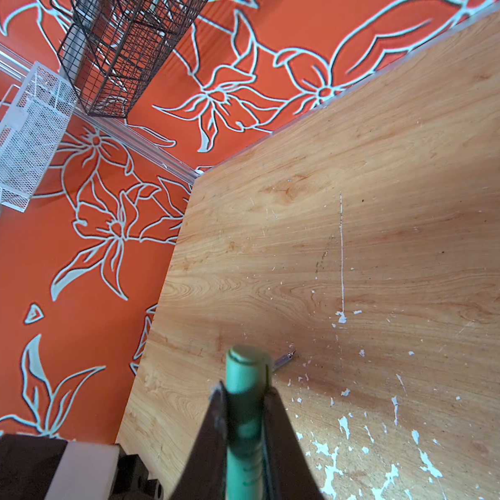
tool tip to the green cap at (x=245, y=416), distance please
11 millimetres

